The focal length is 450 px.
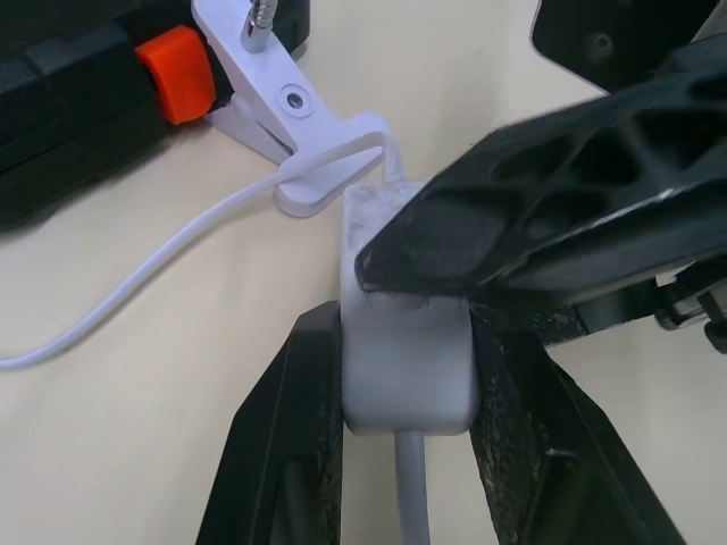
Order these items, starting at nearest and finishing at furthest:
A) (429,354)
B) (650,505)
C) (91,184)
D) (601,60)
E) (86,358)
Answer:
(650,505), (429,354), (601,60), (86,358), (91,184)

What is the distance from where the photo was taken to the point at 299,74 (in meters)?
0.223

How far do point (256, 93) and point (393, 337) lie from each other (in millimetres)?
172

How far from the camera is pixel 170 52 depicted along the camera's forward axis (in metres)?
0.202

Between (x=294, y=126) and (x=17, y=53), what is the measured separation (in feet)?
0.368

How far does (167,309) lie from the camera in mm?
185

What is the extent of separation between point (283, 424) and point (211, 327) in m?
0.127

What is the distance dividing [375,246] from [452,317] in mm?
22

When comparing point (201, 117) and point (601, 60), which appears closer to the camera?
point (601, 60)

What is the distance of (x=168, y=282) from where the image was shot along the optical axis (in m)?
0.192

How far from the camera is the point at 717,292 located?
0.331 ft

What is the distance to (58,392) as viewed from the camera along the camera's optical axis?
0.541ft

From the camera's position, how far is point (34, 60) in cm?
17.3

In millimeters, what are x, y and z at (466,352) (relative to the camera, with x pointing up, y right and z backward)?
(-14, 18, -79)

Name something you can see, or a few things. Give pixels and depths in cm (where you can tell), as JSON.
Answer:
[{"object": "switch", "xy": [408, 363], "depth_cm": 8.0}, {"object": "cord", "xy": [149, 267]}]

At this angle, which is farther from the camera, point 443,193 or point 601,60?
point 601,60

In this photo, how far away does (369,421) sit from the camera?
0.080 meters

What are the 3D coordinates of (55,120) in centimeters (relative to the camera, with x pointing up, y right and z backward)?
(6.4, -12.7, -18.2)
